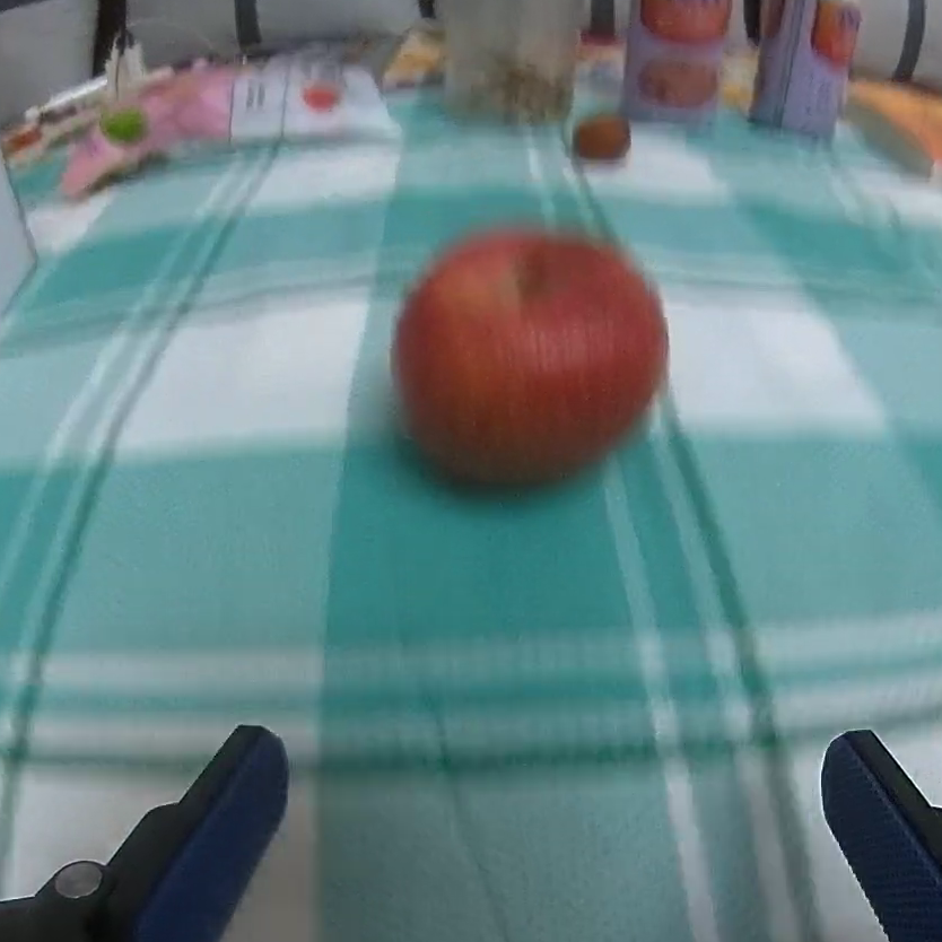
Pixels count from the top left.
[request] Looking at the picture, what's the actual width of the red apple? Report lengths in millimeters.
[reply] 64 mm.
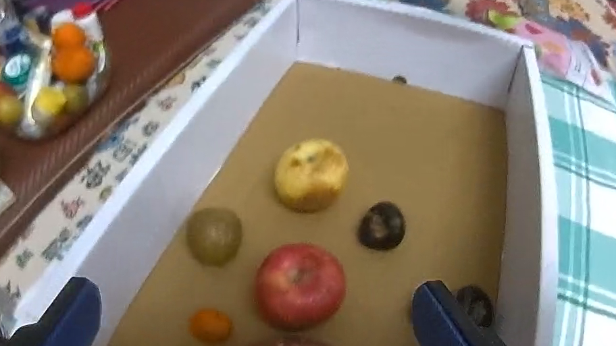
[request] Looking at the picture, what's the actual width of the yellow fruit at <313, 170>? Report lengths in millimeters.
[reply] 64 mm.
